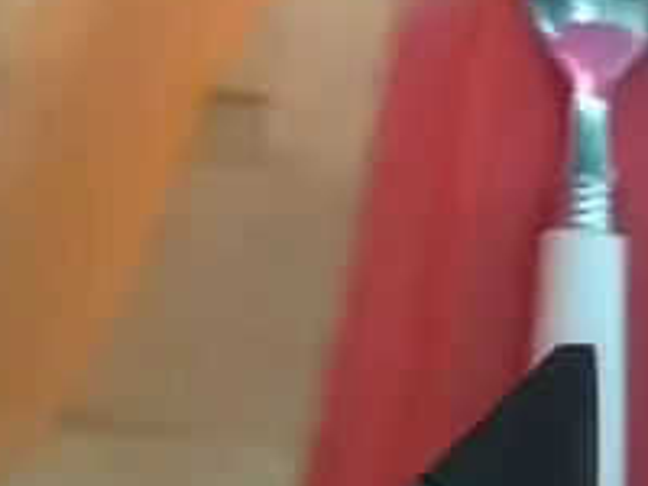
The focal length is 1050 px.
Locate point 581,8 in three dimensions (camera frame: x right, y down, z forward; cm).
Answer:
(4.4, -4.1, 17.6)

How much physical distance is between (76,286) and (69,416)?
20mm

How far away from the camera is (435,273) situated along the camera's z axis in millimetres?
173

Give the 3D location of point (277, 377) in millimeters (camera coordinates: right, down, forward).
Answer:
(-6, 21, 173)

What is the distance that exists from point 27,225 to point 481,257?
0.071 metres

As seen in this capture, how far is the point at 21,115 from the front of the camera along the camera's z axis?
0.188 m

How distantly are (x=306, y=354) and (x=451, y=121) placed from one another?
45 mm

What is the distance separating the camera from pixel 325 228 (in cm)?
17.8

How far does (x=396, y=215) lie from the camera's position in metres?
0.176

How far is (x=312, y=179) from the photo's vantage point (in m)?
0.180

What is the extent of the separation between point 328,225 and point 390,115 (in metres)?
0.022

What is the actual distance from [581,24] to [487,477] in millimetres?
119

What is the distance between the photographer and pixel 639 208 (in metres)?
0.170

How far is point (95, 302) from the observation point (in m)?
0.178

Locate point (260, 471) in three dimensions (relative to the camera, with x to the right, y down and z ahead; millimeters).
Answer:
(-8, 35, 169)

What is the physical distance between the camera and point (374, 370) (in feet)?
0.558

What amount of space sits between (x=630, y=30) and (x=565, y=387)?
10.0 cm

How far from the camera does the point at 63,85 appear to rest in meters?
0.189
